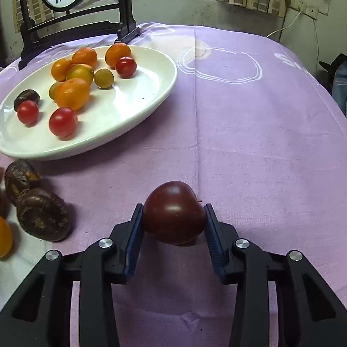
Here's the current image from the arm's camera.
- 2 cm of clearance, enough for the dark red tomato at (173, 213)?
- no
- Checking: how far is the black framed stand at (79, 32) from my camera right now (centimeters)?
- 35.5 cm
